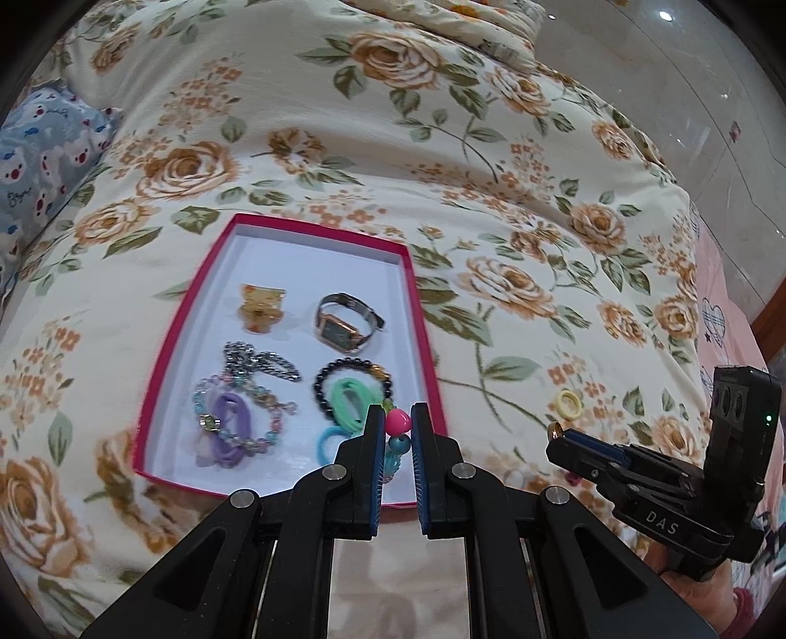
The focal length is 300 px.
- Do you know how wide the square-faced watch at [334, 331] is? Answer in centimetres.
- 5.9 centimetres.
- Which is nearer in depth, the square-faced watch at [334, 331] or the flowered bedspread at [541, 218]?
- The square-faced watch.
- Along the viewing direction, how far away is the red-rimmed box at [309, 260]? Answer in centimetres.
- 32.1 centimetres.
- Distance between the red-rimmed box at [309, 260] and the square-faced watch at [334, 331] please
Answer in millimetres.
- 114 millimetres.
